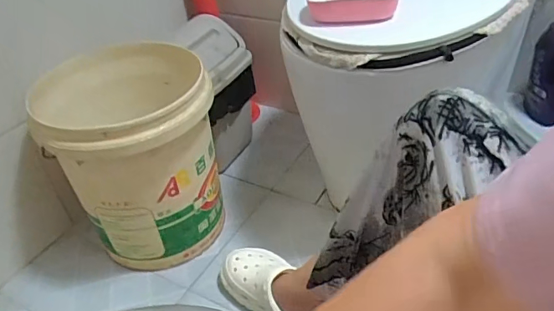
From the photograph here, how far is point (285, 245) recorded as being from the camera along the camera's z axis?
1005mm

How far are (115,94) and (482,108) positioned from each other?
0.70 metres

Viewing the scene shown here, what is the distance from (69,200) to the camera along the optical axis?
3.209 ft

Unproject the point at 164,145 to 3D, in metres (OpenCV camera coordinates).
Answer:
(-0.175, -0.016, 0.740)

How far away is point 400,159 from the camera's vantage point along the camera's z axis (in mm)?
511

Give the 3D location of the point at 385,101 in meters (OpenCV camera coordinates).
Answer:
(0.164, -0.082, 0.718)

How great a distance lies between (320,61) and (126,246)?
50.5cm

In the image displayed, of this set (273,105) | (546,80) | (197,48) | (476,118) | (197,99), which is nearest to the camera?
(476,118)

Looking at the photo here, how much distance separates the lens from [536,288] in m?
0.23

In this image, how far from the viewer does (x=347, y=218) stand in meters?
0.59

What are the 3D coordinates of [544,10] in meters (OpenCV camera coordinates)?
(0.563, -0.306, 1.000)

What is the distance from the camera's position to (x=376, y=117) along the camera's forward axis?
0.76m

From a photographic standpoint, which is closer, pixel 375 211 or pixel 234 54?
pixel 375 211

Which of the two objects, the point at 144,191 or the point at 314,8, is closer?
the point at 314,8

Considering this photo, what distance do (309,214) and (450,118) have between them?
0.60 metres

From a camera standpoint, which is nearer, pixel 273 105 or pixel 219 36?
pixel 219 36

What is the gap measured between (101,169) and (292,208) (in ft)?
1.44

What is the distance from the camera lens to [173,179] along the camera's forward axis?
796mm

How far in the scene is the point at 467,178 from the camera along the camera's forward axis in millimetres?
437

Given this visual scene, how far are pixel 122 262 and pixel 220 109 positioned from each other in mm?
368

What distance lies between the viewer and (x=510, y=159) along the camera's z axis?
434 mm

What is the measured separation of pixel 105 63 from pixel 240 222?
1.389 ft

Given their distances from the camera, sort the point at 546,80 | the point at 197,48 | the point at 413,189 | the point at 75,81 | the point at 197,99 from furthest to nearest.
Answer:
the point at 546,80
the point at 197,48
the point at 75,81
the point at 197,99
the point at 413,189
